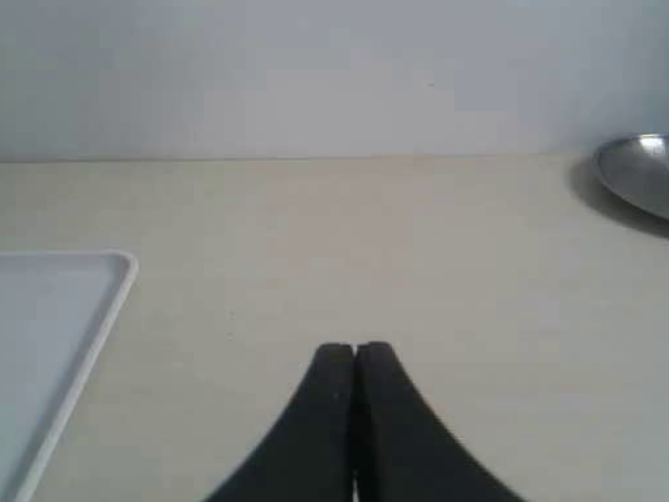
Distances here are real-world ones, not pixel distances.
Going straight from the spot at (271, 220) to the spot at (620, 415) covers 31.2 centimetres.
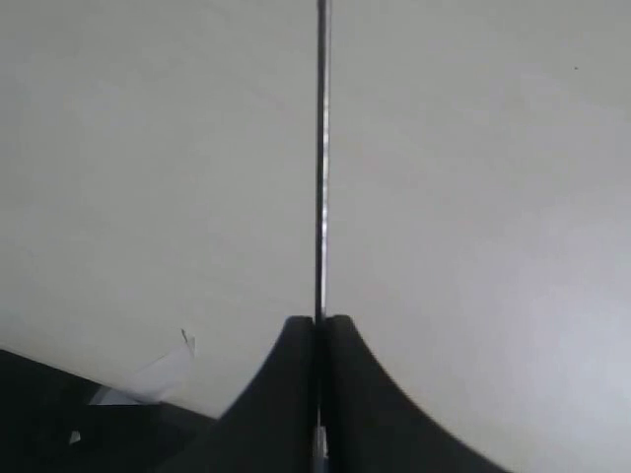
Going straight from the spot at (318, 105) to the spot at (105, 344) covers 16.6 centimetres.
